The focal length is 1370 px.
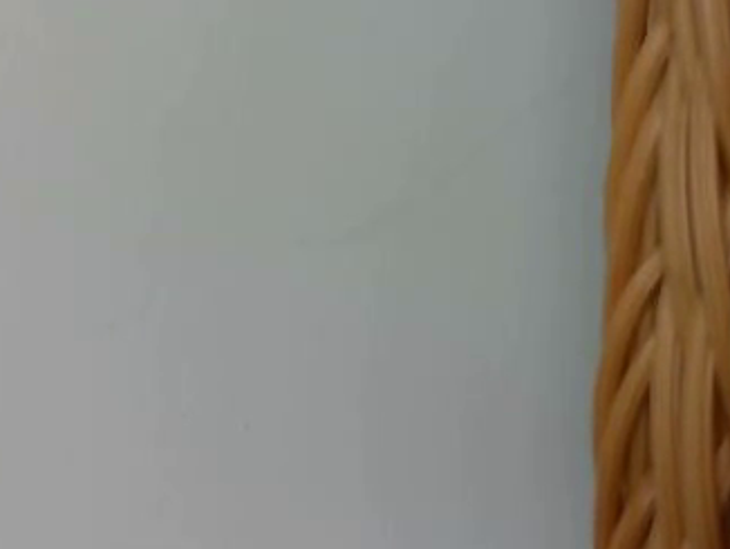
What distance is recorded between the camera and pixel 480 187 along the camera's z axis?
29.0 cm

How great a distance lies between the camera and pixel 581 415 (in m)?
0.30

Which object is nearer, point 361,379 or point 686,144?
point 686,144

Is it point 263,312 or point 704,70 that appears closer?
point 704,70

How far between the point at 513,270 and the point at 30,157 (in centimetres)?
10.8

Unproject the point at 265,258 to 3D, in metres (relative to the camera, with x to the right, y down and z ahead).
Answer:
(-0.019, -0.003, 0.263)

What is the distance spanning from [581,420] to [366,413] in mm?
56

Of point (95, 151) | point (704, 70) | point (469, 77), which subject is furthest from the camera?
point (469, 77)

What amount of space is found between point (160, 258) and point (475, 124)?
0.08 m

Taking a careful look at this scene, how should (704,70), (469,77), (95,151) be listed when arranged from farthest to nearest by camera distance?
(469,77) > (95,151) > (704,70)

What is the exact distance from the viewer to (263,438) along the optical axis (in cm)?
26.4

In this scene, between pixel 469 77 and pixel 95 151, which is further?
pixel 469 77

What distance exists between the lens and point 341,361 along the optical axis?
0.27m

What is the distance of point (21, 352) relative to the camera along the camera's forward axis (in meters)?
0.24

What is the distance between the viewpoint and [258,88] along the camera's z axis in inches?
10.33

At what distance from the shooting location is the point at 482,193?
0.29 metres

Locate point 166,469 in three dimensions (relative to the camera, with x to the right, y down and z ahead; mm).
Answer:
(-37, 36, 254)

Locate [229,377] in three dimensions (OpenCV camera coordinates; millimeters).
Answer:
(-26, 20, 260)

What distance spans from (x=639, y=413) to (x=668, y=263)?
0.02 metres

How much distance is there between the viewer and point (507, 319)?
11.59 inches

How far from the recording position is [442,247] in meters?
0.28

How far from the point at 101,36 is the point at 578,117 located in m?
0.11

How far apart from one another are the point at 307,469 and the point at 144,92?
7.9 cm
